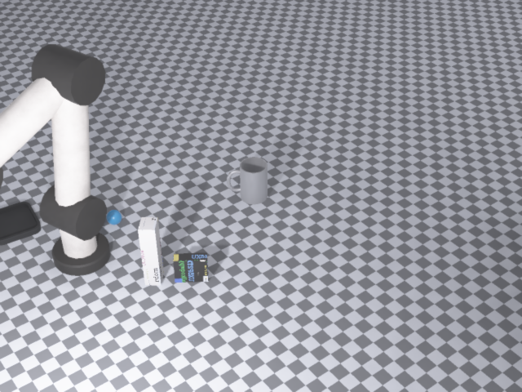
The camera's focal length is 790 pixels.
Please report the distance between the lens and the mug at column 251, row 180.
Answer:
6.9 ft
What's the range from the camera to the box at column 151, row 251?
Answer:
6.0 ft
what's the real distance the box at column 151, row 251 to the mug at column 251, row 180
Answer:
1.3 ft
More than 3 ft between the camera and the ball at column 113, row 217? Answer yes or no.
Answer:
yes
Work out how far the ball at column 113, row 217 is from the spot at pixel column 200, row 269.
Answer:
1.0 ft
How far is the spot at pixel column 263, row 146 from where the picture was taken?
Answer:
7.8 ft
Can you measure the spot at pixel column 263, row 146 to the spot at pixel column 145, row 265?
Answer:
2.1 ft
